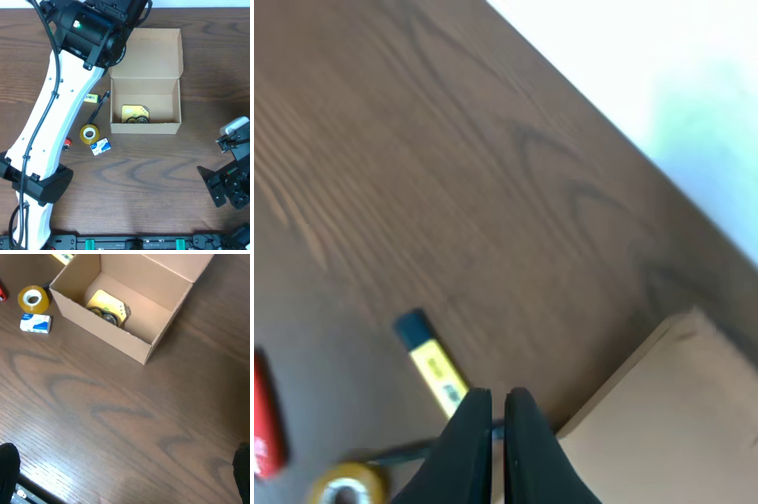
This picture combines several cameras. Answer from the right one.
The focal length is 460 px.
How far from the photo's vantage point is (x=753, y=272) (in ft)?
1.685

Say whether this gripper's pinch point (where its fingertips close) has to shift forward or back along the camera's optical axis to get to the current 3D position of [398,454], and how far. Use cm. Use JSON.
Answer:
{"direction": "forward", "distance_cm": 28.9}

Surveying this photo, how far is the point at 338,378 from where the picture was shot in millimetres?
395

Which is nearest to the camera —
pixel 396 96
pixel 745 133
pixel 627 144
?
pixel 745 133

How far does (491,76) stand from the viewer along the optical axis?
20.79 inches

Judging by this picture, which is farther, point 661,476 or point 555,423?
point 555,423

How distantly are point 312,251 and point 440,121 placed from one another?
0.195 m

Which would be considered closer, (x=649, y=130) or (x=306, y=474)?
(x=306, y=474)

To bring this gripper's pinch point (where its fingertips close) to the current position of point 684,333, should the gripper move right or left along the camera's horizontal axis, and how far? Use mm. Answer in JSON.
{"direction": "right", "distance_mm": 133}

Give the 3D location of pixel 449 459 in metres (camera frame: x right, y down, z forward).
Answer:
(-0.008, 0.030, 0.064)

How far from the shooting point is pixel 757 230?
487mm

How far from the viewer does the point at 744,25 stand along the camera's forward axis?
36.9 centimetres

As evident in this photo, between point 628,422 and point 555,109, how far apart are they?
0.351 metres

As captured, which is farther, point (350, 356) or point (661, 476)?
point (350, 356)

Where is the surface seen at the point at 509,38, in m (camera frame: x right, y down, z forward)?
(0.004, -0.259, 0.551)

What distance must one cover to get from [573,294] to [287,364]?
275 mm

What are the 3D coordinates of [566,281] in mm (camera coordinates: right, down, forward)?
(62, 31, 466)

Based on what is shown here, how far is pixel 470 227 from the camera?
46.5 cm

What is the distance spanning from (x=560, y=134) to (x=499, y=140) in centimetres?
7.1

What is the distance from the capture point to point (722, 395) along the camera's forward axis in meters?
0.350

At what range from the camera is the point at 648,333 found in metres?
0.465

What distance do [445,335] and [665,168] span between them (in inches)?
12.34

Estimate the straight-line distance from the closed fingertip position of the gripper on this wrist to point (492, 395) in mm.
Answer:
337

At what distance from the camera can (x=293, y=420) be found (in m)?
0.378

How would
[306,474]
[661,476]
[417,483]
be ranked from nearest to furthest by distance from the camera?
[417,483]
[661,476]
[306,474]

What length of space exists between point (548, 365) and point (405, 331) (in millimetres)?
139

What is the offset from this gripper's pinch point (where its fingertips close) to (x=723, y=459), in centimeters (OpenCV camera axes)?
(16.5, 12.1, 24.5)
